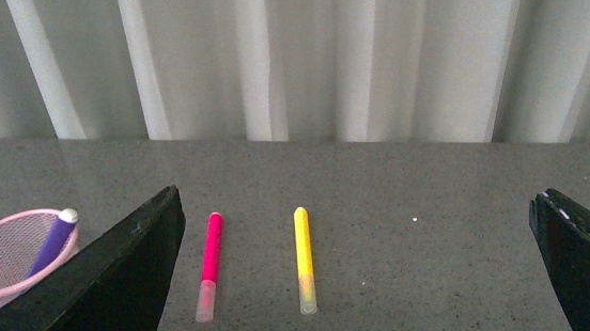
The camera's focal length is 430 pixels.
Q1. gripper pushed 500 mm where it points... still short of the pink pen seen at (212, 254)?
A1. Nope

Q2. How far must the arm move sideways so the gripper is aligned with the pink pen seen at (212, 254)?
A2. It comes to 4.6 in to the left.

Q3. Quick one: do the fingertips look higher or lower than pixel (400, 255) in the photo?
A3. In the photo, the fingertips appear higher than pixel (400, 255).

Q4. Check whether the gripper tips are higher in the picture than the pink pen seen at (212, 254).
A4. Yep.

